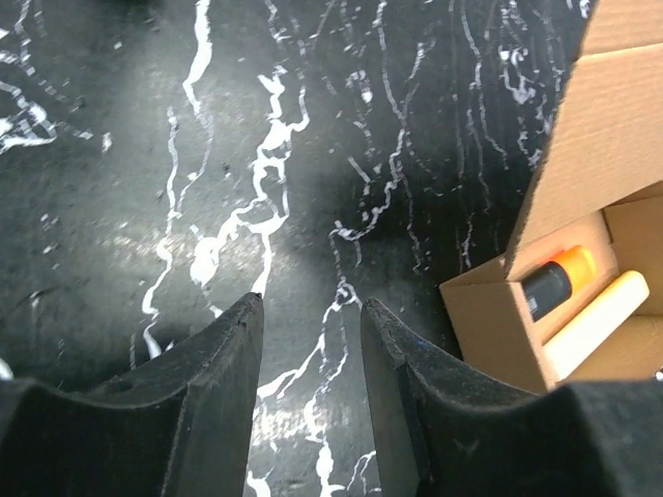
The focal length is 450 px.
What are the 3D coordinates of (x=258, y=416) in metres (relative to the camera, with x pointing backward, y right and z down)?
(-0.198, -0.033, 0.075)

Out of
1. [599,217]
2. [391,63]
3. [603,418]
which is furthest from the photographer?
[599,217]

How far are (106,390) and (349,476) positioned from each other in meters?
0.176

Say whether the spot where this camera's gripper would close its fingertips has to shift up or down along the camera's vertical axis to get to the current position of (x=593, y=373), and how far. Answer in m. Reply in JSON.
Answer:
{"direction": "down", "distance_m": 0.059}

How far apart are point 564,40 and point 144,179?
0.340 meters

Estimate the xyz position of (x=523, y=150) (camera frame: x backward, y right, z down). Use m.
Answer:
(-0.314, 0.133, -0.068)

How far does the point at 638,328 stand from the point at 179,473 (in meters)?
0.357

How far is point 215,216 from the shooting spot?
0.660 feet

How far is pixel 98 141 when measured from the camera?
0.181 meters

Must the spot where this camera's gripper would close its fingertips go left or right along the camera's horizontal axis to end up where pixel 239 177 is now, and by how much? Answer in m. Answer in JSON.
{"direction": "left", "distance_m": 0.036}

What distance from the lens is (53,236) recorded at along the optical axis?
0.553 ft

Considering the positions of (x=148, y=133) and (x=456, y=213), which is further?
(x=456, y=213)

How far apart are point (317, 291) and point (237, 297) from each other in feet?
0.134

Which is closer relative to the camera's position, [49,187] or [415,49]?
[49,187]

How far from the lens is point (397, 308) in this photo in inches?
9.59

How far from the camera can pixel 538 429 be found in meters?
0.038

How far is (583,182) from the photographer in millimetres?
224

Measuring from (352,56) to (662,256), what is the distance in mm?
259

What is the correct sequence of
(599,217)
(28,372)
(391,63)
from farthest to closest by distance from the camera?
(599,217) > (391,63) > (28,372)

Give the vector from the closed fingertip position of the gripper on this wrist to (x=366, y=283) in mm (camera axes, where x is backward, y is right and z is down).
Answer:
(-87, 25, -1)

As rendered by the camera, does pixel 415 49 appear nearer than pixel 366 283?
No

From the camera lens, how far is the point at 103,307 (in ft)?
0.570

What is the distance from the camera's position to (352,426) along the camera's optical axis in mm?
221

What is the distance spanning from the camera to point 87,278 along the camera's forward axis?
17.3 cm

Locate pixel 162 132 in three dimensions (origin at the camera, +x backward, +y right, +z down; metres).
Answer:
(-0.194, -0.074, -0.051)

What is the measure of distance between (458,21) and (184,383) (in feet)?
0.999

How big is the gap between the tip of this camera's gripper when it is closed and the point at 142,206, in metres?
0.089
